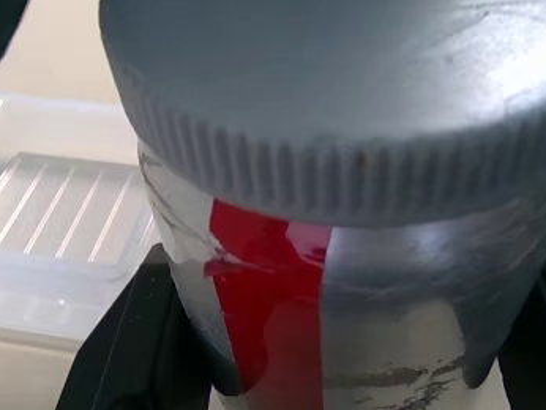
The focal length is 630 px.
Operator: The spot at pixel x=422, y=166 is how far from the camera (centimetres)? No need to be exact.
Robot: 5
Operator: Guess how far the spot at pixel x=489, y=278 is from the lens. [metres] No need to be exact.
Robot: 0.07
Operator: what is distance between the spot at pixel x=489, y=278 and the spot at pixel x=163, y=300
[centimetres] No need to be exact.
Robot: 5
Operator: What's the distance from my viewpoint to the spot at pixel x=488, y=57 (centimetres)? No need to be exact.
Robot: 6
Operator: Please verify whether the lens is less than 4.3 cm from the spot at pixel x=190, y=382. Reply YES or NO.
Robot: NO
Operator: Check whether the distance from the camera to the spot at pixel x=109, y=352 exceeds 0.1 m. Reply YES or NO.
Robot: NO
